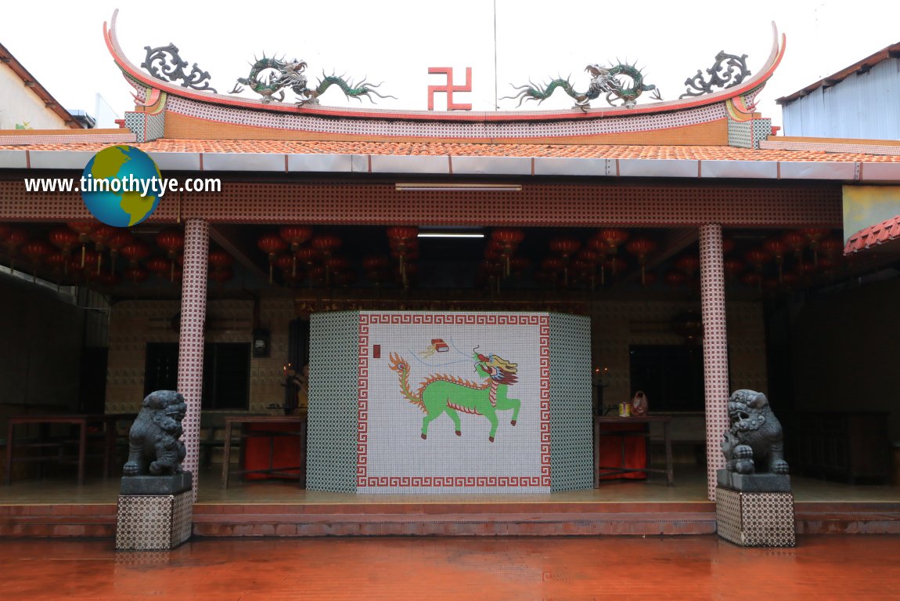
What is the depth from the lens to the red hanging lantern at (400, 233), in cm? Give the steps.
Edges: (386, 233), (418, 233)
Real size parallel to the image plane ≈ 36.3 cm
Apparent size = 418 - 386 = 32 px
Focal length ≈ 760 px
Distance from the camera = focal length · real size / apparent size = 760 · 36.3 / 32 = 862.1 cm
